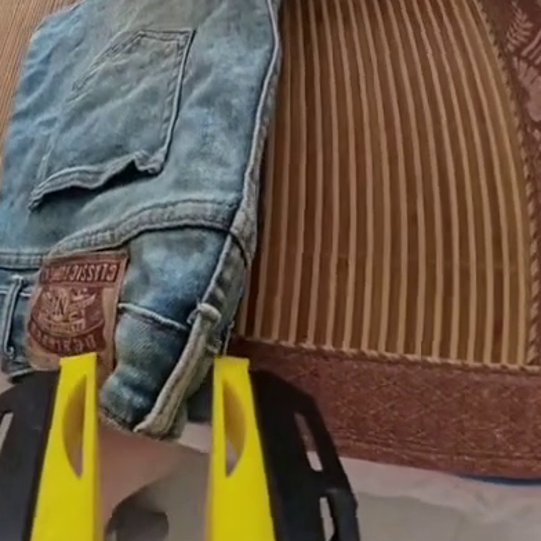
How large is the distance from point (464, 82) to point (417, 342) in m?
0.27

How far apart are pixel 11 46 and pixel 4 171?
0.44 m

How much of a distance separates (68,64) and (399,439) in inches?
23.71

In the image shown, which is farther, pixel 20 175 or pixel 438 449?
pixel 20 175

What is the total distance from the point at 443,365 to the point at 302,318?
13.3cm

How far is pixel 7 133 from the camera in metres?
0.46

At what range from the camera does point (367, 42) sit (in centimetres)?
41.3

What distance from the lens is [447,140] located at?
0.37 metres

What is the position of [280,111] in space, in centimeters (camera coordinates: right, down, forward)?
(1.8, -17.2, 41.4)

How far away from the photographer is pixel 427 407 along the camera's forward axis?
31.9 cm

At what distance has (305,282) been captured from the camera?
0.37m

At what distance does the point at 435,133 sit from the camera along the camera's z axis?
1.218 feet

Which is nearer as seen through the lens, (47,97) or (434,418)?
(434,418)

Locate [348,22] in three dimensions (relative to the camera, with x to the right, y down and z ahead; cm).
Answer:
(10.9, -29.1, 42.5)

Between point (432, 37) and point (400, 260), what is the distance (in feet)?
0.85

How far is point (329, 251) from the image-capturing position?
1.224ft

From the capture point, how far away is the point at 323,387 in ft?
1.13

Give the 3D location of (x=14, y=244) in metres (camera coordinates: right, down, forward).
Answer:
(-0.303, -0.038, 0.400)

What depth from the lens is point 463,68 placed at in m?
0.38

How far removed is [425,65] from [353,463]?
0.40 metres
